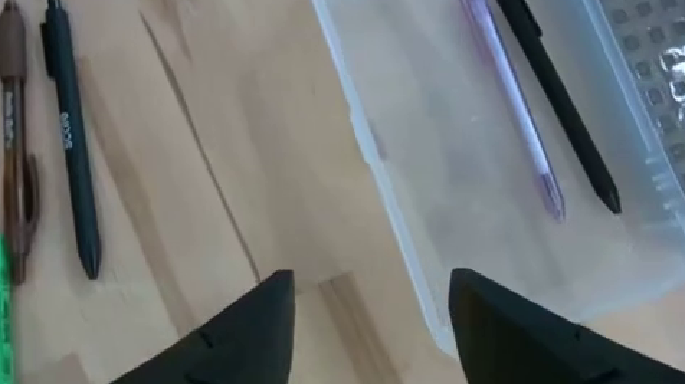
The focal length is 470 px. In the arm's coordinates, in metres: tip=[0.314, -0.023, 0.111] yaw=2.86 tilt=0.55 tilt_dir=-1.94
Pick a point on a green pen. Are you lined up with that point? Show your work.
Green pen: at (0, 354)
Spot straight below the gripper: (347, 299)
Offset right in the picture ≈ -0.153 m
Offset up in the picture ≈ -0.025 m
Picture right, in the arm's axes = (cos(yaw), sin(yaw)) = (cos(2.86), sin(2.86)) = (-0.961, 0.278)
Picture up, in the arm's axes = (-sin(yaw), cos(yaw)) = (-0.278, -0.961)
Move = offset right · picture right + offset up · picture up = -0.153 · (-0.961, 0.278) + (-0.025) · (-0.278, -0.961) = (0.154, -0.019) m
New position = tip + move = (0.314, -0.023) + (0.154, -0.019) = (0.468, -0.042) m
Length of the move = √(0.154² + (-0.019)²) = 0.155 m
Lined up (within 0.02 m)? 0.155 ≥ 0.02, so no
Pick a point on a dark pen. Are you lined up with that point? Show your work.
Dark pen: at (55, 28)
Spot straight below the gripper: (347, 299)
Offset right in the picture ≈ -0.146 m
Offset up in the picture ≈ 0.132 m
Picture right, in the arm's axes = (cos(yaw), sin(yaw)) = (cos(2.86), sin(2.86)) = (-0.961, 0.278)
Picture up, in the arm's axes = (-sin(yaw), cos(yaw)) = (-0.278, -0.961)
Move = offset right · picture right + offset up · picture up = -0.146 · (-0.961, 0.278) + 0.132 · (-0.278, -0.961) = (0.104, -0.167) m
New position = tip + move = (0.314, -0.023) + (0.104, -0.167) = (0.418, -0.190) m
Length of the move = √(0.104² + (-0.167)²) = 0.197 m
Lined up (within 0.02 m)? 0.197 ≥ 0.02, so no
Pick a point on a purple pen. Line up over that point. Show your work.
Purple pen: at (487, 35)
Spot straight below the gripper: (347, 299)
Offset right in the picture ≈ 0.077 m
Offset up in the picture ≈ 0.146 m
Picture right, in the arm's axes = (cos(yaw), sin(yaw)) = (cos(2.86), sin(2.86)) = (-0.961, 0.278)
Picture up, in the arm's axes = (-sin(yaw), cos(yaw)) = (-0.278, -0.961)
Move = offset right · picture right + offset up · picture up = 0.077 · (-0.961, 0.278) + 0.146 · (-0.278, -0.961) = (-0.115, -0.119) m
New position = tip + move = (0.314, -0.023) + (-0.115, -0.119) = (0.199, -0.142) m
Length of the move = √((-0.115)² + (-0.119)²) = 0.165 m
Lined up already (within 0.02 m)? 0.165 ≥ 0.02, so no
